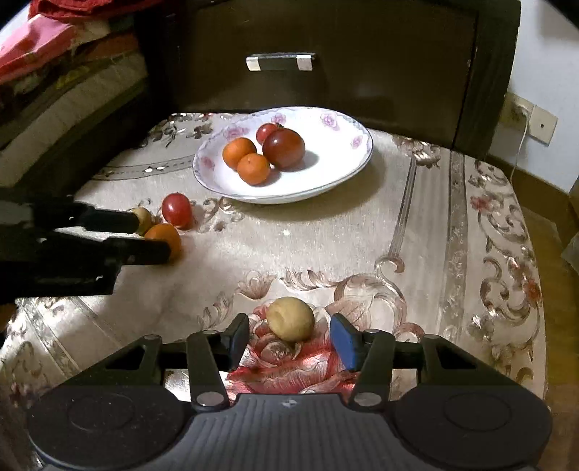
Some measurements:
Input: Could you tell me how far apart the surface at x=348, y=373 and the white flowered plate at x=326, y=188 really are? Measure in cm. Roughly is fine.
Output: Approx. 13 cm
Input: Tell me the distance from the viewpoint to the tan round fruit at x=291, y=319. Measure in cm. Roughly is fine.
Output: Approx. 13 cm
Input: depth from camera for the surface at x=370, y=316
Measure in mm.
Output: Approx. 168 mm
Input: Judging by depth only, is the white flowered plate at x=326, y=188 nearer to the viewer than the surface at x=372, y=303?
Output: No
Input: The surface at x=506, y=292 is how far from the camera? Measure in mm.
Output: Approx. 159 mm
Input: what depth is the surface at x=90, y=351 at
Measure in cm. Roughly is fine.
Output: Approx. 16 cm
